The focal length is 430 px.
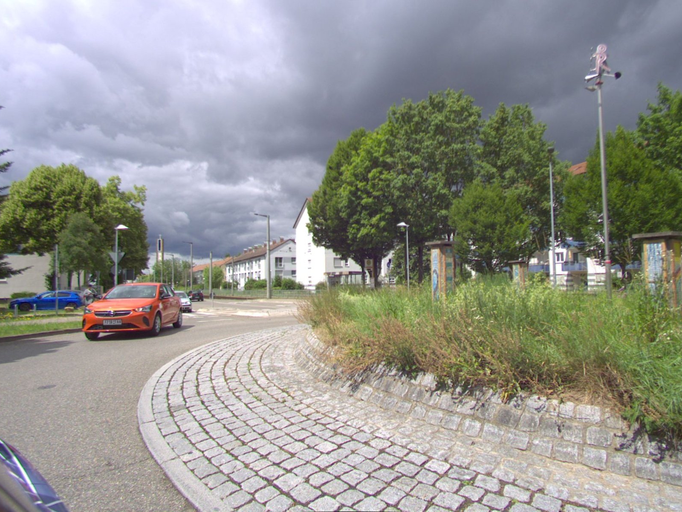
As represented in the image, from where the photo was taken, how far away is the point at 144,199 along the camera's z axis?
63.1 meters

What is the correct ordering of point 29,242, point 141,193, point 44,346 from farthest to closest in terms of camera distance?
1. point 141,193
2. point 29,242
3. point 44,346

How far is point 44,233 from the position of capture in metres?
40.6

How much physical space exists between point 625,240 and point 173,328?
63.2 ft

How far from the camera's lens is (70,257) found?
38.3m

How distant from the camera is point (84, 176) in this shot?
44.8 m

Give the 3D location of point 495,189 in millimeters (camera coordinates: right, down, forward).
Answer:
(8514, -3535, 23015)

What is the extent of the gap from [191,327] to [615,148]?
20.5 meters

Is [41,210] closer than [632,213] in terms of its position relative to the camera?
No

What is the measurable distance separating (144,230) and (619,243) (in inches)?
2364

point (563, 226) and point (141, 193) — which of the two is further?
point (141, 193)

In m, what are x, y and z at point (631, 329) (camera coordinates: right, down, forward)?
(3.46, 0.85, 4.94)

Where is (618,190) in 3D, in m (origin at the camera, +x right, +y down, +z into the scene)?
(12.77, -2.94, 19.08)

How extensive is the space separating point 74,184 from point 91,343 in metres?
40.6

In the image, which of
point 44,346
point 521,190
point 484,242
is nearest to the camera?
point 44,346

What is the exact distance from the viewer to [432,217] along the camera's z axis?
1248 inches

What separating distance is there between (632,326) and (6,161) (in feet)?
80.9

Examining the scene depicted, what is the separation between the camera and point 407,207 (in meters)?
28.5

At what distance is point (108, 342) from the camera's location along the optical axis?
9445 millimetres

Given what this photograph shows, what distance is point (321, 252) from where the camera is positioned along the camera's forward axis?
6607cm

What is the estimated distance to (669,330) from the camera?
175 inches

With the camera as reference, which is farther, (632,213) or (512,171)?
(512,171)

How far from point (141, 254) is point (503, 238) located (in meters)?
52.7
